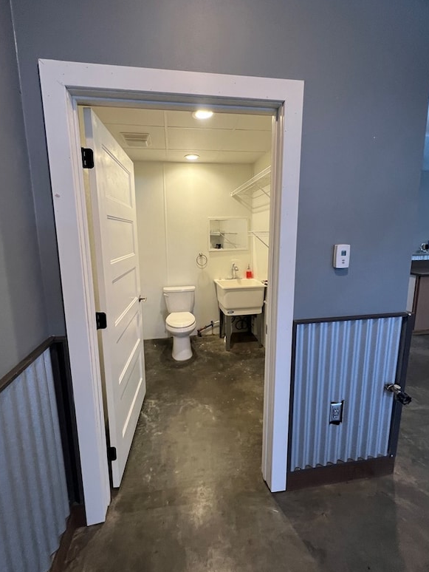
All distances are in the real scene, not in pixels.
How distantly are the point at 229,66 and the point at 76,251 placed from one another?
99cm

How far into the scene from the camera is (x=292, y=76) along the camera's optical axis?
105 cm

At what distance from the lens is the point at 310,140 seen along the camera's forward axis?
112 cm

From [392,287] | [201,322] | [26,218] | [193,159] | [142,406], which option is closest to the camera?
[26,218]

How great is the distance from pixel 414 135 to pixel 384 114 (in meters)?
0.19

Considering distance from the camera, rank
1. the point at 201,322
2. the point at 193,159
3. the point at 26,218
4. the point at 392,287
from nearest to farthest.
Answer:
the point at 26,218 < the point at 392,287 < the point at 193,159 < the point at 201,322

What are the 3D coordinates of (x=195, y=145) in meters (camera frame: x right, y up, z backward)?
(-0.20, 1.44, -2.50)

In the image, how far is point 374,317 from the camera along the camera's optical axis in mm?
1366

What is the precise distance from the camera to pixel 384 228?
4.18 ft

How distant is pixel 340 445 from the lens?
1513mm

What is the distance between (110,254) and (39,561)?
124cm

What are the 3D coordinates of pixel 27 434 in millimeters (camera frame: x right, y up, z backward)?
(-677, -532, -908)

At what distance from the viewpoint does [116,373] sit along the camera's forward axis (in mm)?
1375

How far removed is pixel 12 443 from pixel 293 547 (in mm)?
1290

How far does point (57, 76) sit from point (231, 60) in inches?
26.7

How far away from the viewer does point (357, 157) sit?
3.88 ft

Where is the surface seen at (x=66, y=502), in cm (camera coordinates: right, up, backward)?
(-69, -100, -119)

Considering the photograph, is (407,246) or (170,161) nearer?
(407,246)

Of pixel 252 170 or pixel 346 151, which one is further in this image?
pixel 252 170

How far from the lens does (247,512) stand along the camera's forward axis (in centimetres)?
136

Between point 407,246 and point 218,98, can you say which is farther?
point 407,246

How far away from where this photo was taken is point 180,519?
1315 millimetres

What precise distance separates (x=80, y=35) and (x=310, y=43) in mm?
923
